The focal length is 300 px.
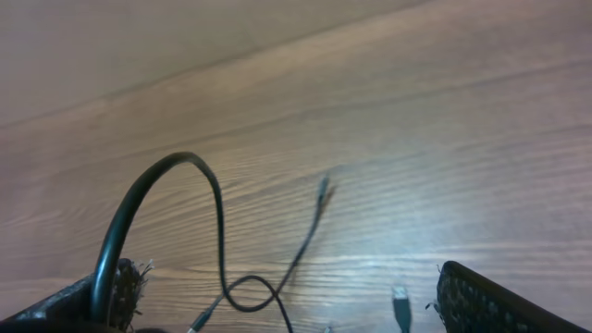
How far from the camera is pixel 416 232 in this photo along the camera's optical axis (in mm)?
344

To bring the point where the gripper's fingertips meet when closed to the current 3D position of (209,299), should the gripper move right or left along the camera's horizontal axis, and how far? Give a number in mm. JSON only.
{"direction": "left", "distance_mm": 111}

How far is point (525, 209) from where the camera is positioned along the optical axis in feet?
1.040

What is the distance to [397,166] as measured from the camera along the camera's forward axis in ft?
1.252

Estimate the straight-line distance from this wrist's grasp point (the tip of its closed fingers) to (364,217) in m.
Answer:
0.291

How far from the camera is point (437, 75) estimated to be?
0.413 meters

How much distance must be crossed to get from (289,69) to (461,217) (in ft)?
1.119

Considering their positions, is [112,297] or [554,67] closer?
[112,297]

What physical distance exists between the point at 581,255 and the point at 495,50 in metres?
0.265

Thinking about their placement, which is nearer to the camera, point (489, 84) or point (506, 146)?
point (506, 146)

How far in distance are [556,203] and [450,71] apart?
7.99 inches

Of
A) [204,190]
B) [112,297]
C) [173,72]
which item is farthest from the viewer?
[173,72]

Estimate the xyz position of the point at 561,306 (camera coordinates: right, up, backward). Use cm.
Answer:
(25.1, -13.2, -27.9)

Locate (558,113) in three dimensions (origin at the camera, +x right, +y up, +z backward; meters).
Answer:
(0.306, 0.060, -0.343)

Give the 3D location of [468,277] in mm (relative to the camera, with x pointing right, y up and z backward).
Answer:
(48, -31, -82)

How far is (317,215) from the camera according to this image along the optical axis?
15.43 inches

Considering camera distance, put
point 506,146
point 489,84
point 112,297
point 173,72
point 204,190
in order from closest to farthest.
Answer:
point 112,297, point 506,146, point 489,84, point 204,190, point 173,72

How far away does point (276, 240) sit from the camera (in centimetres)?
39.7

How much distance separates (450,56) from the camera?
41.6cm

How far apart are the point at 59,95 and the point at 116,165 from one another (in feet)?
0.837

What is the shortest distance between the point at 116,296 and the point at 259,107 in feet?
1.430

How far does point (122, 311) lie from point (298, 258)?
30.9 cm

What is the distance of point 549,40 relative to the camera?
379mm

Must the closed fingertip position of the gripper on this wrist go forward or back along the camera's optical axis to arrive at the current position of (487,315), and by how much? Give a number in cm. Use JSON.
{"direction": "back", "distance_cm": 2.1}

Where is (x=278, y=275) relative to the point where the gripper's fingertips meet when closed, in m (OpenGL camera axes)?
(-0.018, -0.104, -0.284)

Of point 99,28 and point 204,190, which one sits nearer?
point 204,190

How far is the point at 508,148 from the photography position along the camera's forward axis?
0.346 m
